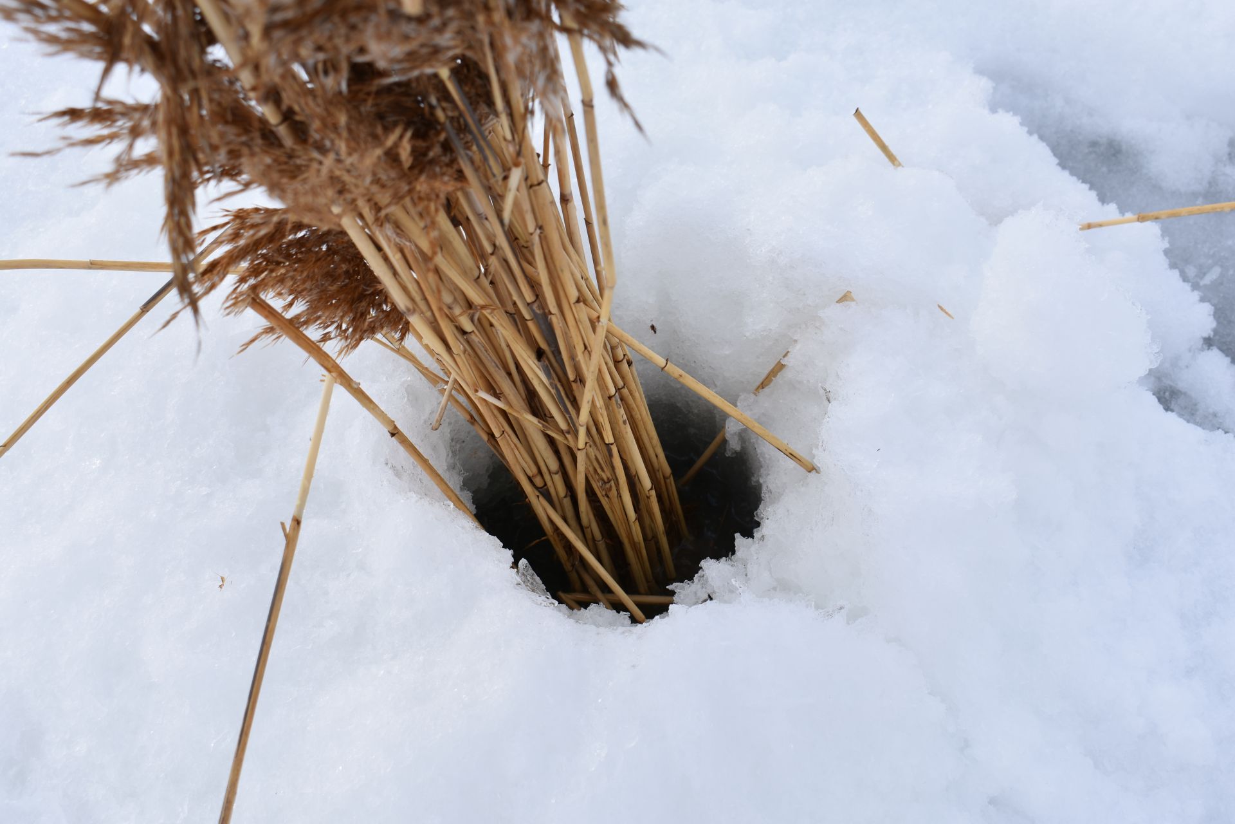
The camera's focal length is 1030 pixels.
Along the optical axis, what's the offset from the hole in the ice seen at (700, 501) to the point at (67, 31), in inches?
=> -12.9 inches
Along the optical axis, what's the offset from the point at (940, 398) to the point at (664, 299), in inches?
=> 3.1 inches
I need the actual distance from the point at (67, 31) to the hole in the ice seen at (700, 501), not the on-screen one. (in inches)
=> 16.2 inches
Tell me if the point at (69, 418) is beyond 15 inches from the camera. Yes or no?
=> Yes
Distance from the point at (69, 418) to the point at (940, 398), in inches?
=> 16.6 inches
